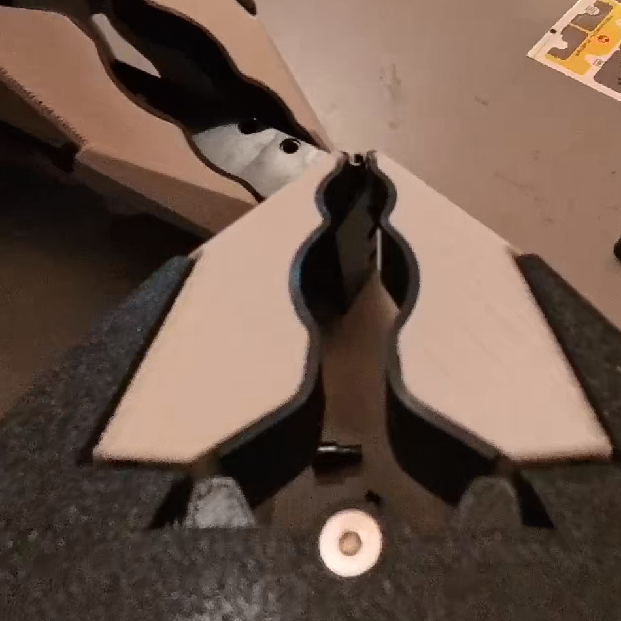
Report the depth value at the beam at pixel column 276, row 136. Tell me briefly.
About 158 mm from the camera.
depth from camera for the surface at column 237, row 462
Tell me briefly.
Roughly 71 mm from the viewpoint.
Depth of the surface at column 395, row 191 from the viewer? Tell me briefly.
Estimated at 113 mm.
Seen from the camera, which is farther off, the surface at column 503, row 72 or the surface at column 384, row 492? Tell me briefly.
Probably the surface at column 503, row 72.
Pick the farther one: the surface at column 604, row 343 or the surface at column 364, row 452. Tell me briefly.
Probably the surface at column 364, row 452.
what depth is the surface at column 499, row 45 at
Tell me briefly.
Roughly 231 mm.
Distance, the beam at pixel column 276, row 136 to the surface at column 237, row 462? Tell me briefly.
About 113 mm, straight-line.
